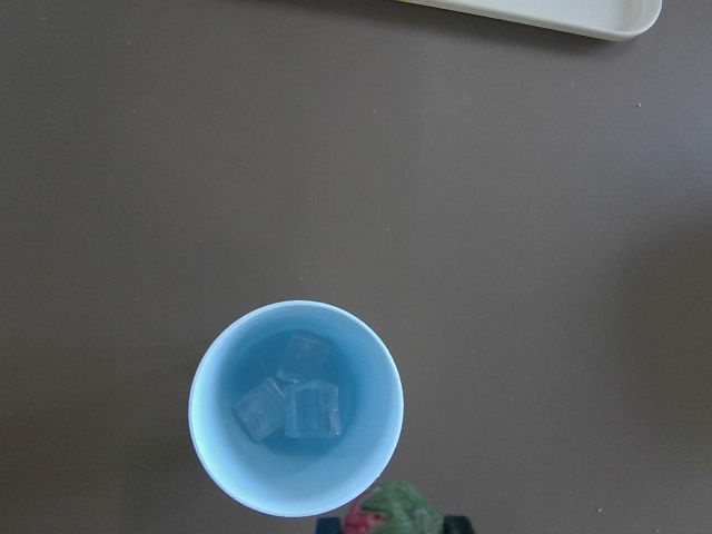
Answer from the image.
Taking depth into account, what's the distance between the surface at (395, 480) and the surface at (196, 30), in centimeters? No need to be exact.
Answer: Roughly 26 cm.
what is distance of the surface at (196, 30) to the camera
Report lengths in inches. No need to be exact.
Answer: Roughly 11 in.
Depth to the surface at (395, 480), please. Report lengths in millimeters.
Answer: Roughly 266 mm.
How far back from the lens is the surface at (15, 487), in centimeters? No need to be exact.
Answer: Roughly 24 cm.
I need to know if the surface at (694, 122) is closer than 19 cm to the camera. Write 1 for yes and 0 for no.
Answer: 0
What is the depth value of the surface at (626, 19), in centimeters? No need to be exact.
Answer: Roughly 33 cm.
